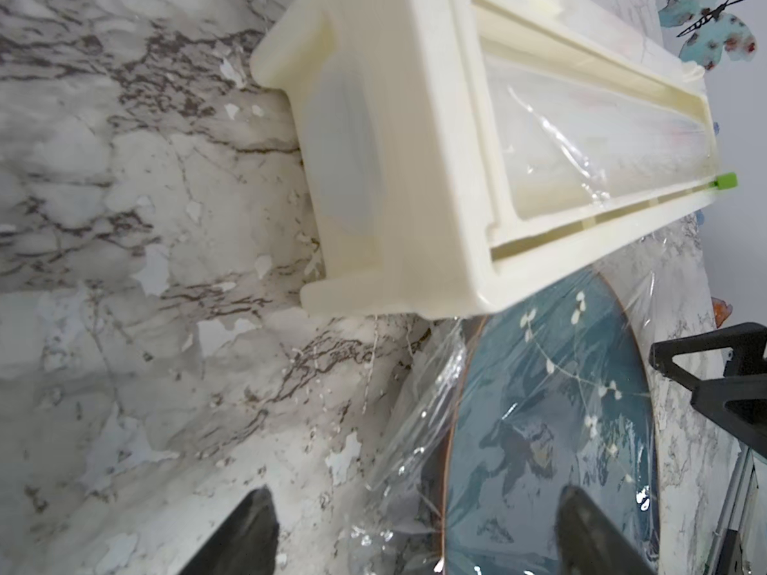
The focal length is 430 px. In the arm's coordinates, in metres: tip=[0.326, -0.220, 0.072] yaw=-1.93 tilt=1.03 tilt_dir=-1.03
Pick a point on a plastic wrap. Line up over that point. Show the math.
Plastic wrap: at (521, 414)
Where the gripper would land: (275, 470)
Gap right in the image ≈ 0.118 m
Gap up in the image ≈ 0.011 m
Image right, in the arm's axes = (cos(yaw), sin(yaw)) = (cos(-1.93), sin(-1.93)) = (-0.352, -0.936)
Image up, in the arm's axes = (-sin(yaw), cos(yaw)) = (0.936, -0.352)
Move = gap right × image right + gap up × image up = 0.118 × (-0.352, -0.936) + 0.011 × (0.936, -0.352) = (-0.031, -0.114) m
New position = tip + move = (0.326, -0.220) + (-0.031, -0.114) = (0.295, -0.334) m
Distance to move = √((-0.031)² + (-0.114)²) = 0.118 m
Lined up before the move (within 0.02 m)? 0.118 ≥ 0.02, so no
